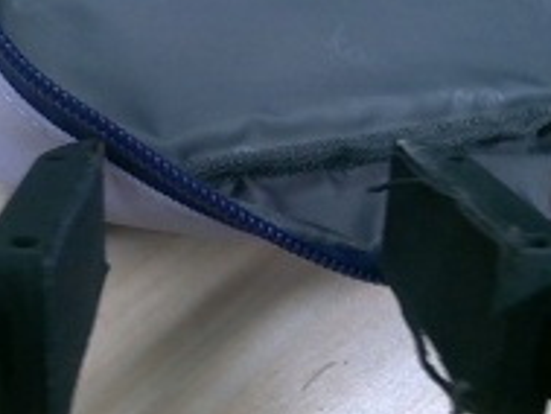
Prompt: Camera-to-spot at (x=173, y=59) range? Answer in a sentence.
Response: From the viewpoint of this photo, the spot at (x=173, y=59) is 15.3 centimetres away.

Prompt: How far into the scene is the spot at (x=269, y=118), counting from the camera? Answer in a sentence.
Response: The range from the camera to the spot at (x=269, y=118) is 15.1 centimetres.

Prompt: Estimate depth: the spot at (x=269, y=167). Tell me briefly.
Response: The spot at (x=269, y=167) is at a depth of 14.4 centimetres.

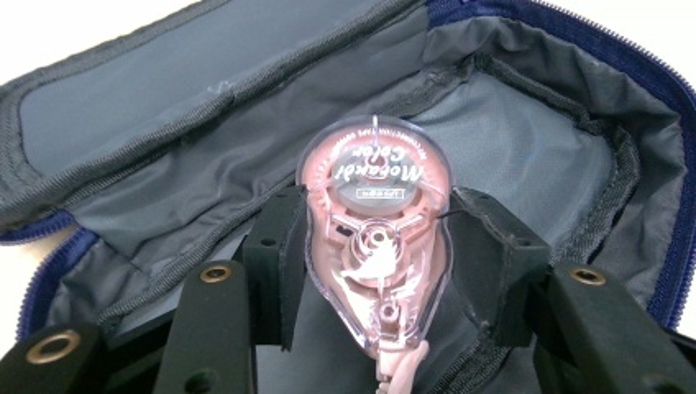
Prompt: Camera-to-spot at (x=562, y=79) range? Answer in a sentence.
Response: From the viewpoint of this photo, the spot at (x=562, y=79) is 16.1 centimetres away.

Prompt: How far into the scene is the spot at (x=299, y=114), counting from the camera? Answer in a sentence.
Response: The range from the camera to the spot at (x=299, y=114) is 14.6 centimetres.

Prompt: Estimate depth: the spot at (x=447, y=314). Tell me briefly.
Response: The spot at (x=447, y=314) is at a depth of 11.5 centimetres.

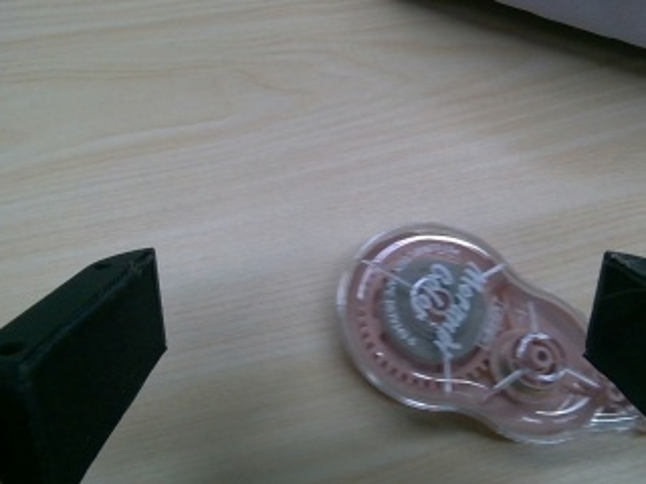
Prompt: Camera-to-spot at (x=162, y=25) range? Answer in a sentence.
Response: From the viewpoint of this photo, the spot at (x=162, y=25) is 18.6 centimetres away.

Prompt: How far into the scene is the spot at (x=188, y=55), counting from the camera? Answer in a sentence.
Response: The range from the camera to the spot at (x=188, y=55) is 17.7 centimetres.

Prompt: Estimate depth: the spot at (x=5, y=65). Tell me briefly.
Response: The spot at (x=5, y=65) is at a depth of 17.4 centimetres.

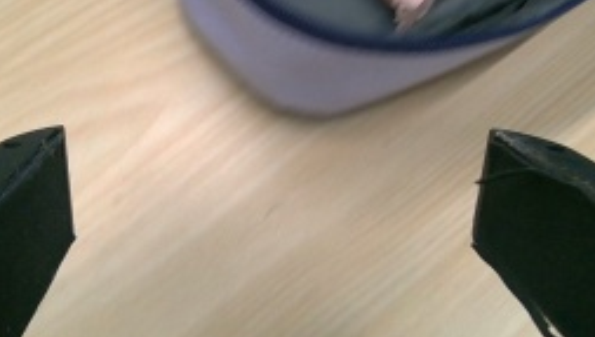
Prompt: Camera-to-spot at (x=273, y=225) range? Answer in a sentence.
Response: From the viewpoint of this photo, the spot at (x=273, y=225) is 17.1 centimetres away.

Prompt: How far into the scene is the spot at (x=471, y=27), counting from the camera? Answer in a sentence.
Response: The range from the camera to the spot at (x=471, y=27) is 20.7 centimetres.

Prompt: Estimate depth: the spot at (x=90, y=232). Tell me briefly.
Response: The spot at (x=90, y=232) is at a depth of 16.4 centimetres.

